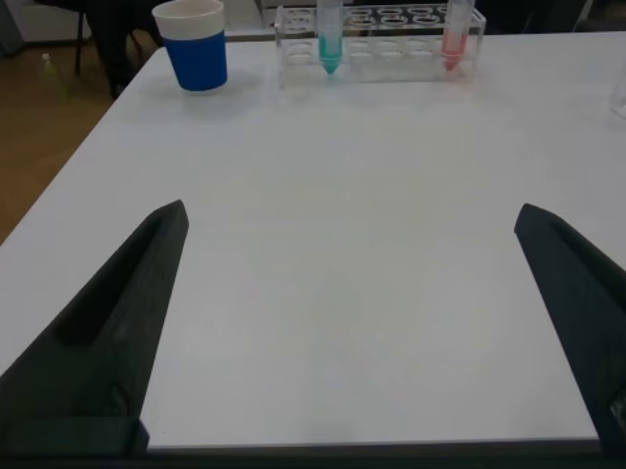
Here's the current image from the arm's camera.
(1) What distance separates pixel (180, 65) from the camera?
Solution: around 47.3 cm
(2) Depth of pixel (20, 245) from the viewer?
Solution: around 32.5 cm
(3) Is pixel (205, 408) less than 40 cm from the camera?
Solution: yes
